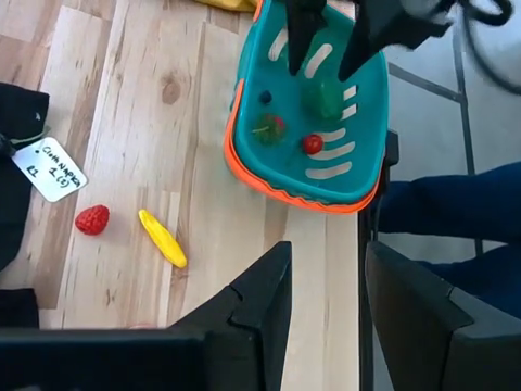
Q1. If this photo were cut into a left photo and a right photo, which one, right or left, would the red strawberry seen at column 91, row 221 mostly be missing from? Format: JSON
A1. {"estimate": "right"}

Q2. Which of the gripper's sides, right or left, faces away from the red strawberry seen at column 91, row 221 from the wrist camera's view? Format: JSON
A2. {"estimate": "right"}

